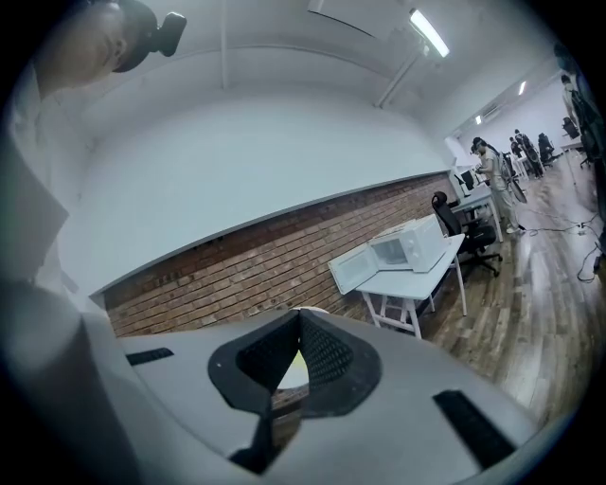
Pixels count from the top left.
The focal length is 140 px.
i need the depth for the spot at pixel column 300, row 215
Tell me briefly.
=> That's 107.9 cm.
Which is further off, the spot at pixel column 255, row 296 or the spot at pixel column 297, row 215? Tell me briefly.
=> The spot at pixel column 297, row 215 is more distant.
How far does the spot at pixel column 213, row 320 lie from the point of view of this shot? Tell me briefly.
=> It's 77.0 cm away.
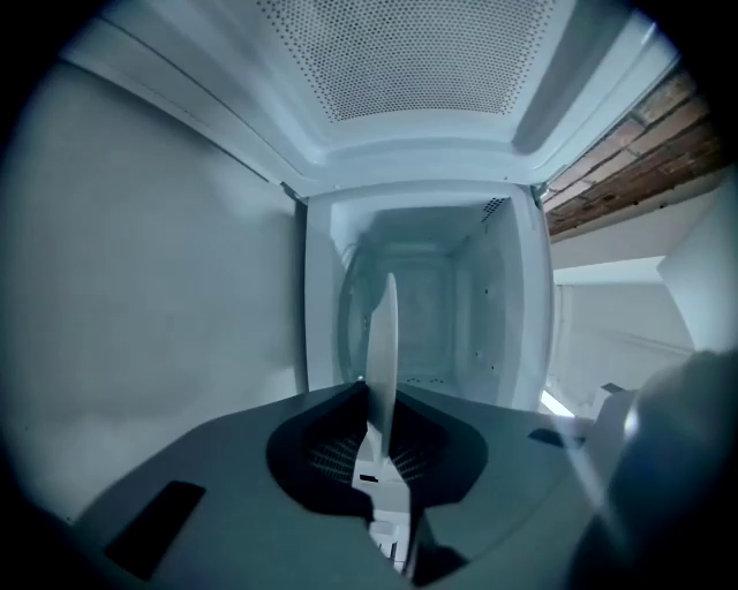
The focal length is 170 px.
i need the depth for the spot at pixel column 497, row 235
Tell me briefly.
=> That's 16.6 cm.
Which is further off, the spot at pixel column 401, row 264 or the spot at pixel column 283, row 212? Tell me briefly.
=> The spot at pixel column 401, row 264 is more distant.
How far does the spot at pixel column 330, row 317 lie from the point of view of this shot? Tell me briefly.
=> It's 16.6 cm away.
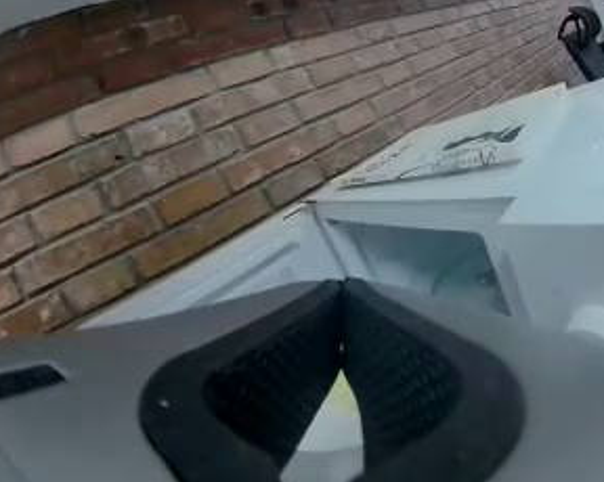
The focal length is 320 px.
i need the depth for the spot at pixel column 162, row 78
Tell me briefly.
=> That's 48.1 cm.
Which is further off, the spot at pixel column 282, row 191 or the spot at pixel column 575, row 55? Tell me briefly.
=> The spot at pixel column 575, row 55 is more distant.
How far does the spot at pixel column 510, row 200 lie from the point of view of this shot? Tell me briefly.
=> It's 17.8 cm away.
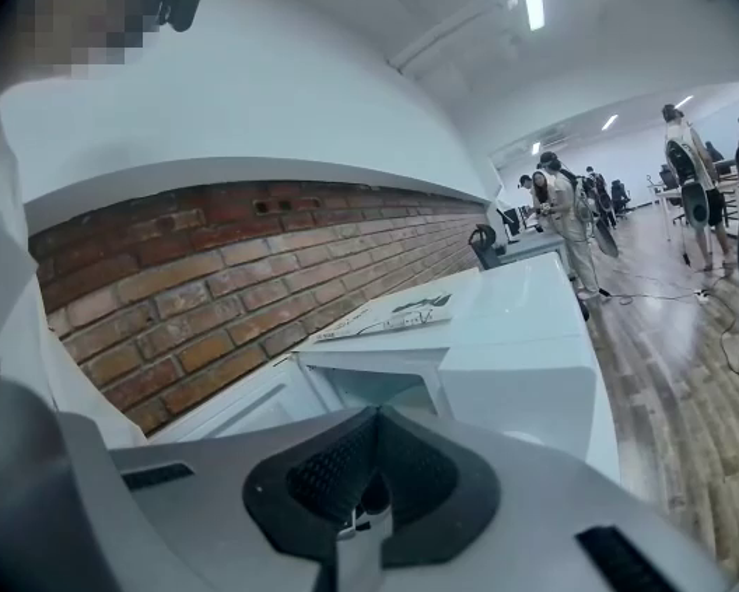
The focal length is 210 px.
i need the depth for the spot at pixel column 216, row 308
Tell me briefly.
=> That's 42.0 cm.
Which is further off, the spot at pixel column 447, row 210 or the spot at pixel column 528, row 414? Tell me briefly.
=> The spot at pixel column 447, row 210 is more distant.
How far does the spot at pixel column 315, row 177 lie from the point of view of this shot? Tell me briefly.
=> It's 62.2 cm away.
